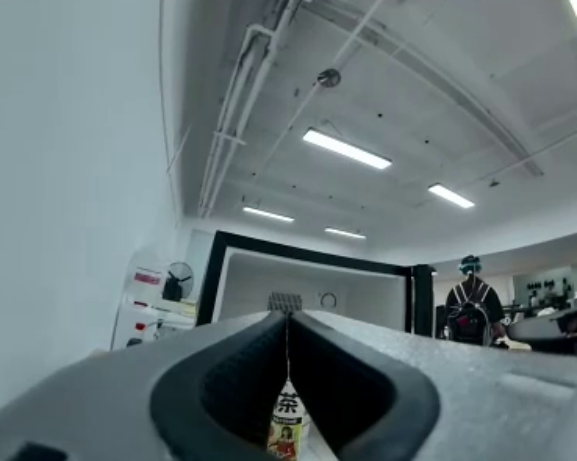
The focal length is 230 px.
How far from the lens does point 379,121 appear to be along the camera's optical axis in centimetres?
310.9

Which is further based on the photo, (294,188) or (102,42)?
(294,188)

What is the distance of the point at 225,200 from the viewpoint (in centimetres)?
526.5

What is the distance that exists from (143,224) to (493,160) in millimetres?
5148

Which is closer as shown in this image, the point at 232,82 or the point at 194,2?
the point at 194,2

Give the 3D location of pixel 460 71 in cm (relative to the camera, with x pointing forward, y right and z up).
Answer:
(189.7, 192.1, 169.6)

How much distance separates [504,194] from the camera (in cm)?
399.9

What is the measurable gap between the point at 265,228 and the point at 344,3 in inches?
184.28

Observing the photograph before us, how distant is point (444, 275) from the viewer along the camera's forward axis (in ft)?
16.141

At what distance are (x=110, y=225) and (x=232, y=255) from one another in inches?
44.07

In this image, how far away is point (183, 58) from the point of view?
1.269 metres

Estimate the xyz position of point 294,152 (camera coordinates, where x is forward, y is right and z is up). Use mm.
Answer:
(4021, 113, 1386)

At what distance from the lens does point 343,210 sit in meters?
5.649

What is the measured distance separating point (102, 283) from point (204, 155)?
2.940m

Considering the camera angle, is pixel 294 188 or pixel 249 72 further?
pixel 294 188

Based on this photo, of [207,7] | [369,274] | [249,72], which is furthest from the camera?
[249,72]

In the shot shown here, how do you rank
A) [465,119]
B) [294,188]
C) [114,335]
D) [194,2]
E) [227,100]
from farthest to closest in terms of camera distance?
[294,188], [465,119], [227,100], [114,335], [194,2]

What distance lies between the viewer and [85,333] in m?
0.956

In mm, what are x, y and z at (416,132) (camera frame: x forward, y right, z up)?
(3143, 1974, 1463)

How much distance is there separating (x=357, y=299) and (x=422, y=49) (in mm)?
2614

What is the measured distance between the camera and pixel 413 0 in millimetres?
1364

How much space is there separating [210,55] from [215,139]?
0.963 meters

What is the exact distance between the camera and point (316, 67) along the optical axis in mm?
2414
